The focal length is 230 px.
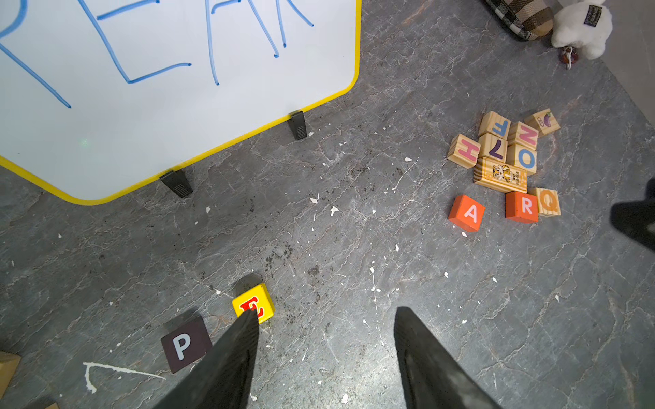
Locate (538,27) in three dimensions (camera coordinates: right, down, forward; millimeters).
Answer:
(300, -222, 325)

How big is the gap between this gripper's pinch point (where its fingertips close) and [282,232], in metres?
0.16

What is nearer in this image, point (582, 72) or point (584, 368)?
point (584, 368)

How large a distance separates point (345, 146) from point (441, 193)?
12.9 centimetres

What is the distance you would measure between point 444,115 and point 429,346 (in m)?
0.30

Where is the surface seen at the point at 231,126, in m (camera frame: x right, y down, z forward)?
(-0.094, -0.064, 0.227)

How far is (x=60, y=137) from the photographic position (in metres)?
0.17

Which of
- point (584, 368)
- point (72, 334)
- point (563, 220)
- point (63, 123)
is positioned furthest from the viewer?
point (563, 220)

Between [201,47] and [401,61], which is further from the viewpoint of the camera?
[401,61]

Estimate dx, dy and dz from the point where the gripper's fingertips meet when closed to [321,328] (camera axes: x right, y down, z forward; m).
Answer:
(-0.006, 0.074, 0.133)

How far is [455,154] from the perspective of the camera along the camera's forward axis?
27.8 centimetres

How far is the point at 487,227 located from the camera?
277 millimetres

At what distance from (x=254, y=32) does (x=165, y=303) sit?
23.9 centimetres

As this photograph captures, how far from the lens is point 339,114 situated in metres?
0.28

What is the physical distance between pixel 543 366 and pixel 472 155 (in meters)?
0.23

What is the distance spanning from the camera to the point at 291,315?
0.23 m

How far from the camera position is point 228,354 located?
2.72 inches

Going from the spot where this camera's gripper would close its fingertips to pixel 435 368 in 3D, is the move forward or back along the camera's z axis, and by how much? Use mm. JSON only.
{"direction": "back", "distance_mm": 34}

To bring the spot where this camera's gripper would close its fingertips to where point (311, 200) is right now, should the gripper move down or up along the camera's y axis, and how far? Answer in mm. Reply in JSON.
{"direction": "up", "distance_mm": 45}

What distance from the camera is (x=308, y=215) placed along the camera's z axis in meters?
0.25

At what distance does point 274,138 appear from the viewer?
266 mm

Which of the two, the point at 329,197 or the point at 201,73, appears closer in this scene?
the point at 201,73

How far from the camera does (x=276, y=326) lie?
223 millimetres

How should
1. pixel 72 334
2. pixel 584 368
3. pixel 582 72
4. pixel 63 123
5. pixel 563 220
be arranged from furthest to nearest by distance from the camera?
1. pixel 582 72
2. pixel 563 220
3. pixel 584 368
4. pixel 72 334
5. pixel 63 123

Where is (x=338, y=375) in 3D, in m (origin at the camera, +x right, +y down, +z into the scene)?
(0.011, 0.163, 0.221)

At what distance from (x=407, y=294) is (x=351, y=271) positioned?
0.07 metres

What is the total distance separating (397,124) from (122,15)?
0.867ft
